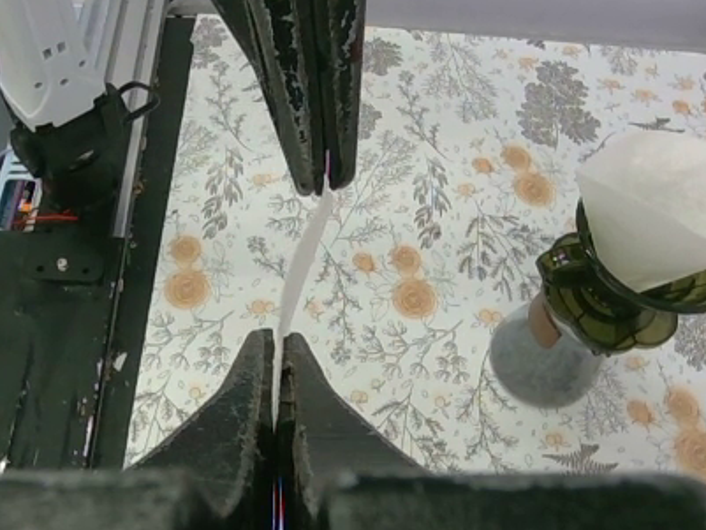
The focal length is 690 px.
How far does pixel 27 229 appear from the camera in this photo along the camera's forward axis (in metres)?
0.60

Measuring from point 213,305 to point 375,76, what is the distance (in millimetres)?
324

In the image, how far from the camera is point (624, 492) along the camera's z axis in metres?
0.04

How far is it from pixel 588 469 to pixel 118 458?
1.227 ft

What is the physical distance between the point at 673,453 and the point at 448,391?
0.617 feet

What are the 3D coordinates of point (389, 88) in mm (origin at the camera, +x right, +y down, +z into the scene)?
(38, -190, 751)

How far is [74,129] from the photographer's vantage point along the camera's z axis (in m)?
0.51

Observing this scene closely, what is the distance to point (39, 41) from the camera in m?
0.43

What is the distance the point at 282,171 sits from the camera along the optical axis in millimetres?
678

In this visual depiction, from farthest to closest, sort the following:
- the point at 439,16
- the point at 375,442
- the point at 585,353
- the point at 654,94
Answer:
1. the point at 439,16
2. the point at 654,94
3. the point at 585,353
4. the point at 375,442

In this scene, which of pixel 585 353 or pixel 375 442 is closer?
pixel 375 442

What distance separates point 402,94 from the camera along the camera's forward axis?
750 millimetres

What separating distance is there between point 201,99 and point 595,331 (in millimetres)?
451

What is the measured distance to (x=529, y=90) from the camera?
30.55 inches

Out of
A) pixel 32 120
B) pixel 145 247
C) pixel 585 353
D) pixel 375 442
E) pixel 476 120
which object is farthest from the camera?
pixel 476 120

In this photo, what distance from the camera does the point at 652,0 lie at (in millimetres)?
862

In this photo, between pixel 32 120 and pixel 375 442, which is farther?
pixel 32 120

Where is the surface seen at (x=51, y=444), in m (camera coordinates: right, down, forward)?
(-0.234, 0.140, 0.515)

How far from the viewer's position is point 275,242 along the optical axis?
637 millimetres

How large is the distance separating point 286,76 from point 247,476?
0.07 meters

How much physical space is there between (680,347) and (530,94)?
1.011ft

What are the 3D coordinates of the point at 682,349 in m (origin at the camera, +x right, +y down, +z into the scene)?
(0.289, 0.075, 0.637)
